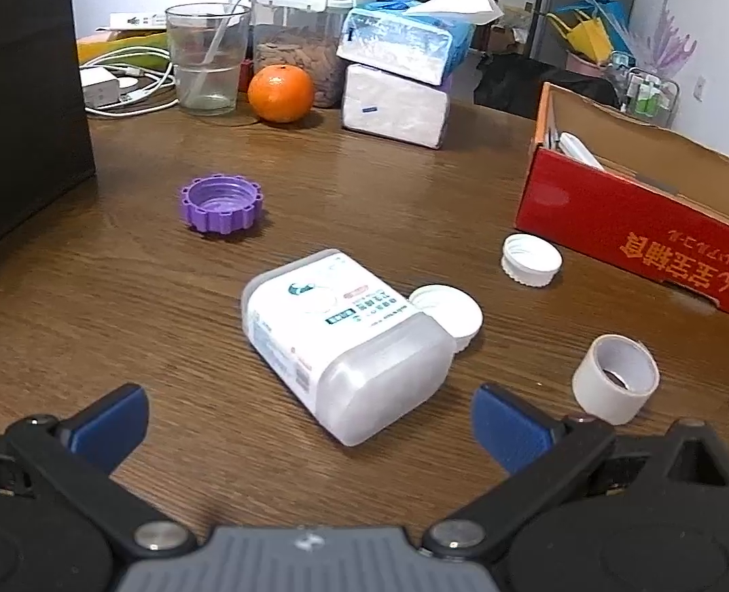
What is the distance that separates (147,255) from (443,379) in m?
0.195

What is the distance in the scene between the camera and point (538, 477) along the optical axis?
78 millimetres

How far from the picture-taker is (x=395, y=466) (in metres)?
0.218

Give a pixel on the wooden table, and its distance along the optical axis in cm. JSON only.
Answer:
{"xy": [44, 301], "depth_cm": 25.4}

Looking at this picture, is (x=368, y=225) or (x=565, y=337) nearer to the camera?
(x=565, y=337)

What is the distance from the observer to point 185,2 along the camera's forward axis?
245.5 cm

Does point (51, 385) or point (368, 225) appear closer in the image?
point (51, 385)

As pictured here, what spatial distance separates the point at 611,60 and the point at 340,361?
7.987 ft

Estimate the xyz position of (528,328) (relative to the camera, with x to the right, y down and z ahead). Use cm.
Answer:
(10.1, 2.0, 30.1)

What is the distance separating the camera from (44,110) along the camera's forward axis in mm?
288

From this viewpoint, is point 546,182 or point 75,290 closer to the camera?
point 75,290

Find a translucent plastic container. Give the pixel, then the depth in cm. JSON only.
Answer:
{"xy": [346, 345], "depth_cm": 20.8}

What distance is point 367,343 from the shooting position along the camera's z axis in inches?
8.31

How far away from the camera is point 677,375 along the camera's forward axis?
0.286 m

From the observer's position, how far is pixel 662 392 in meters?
0.273

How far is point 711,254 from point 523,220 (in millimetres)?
159

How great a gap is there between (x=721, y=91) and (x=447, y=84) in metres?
1.584

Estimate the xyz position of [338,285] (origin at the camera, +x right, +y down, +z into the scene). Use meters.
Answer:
(-0.012, -0.005, 0.238)

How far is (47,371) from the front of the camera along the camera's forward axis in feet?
0.719
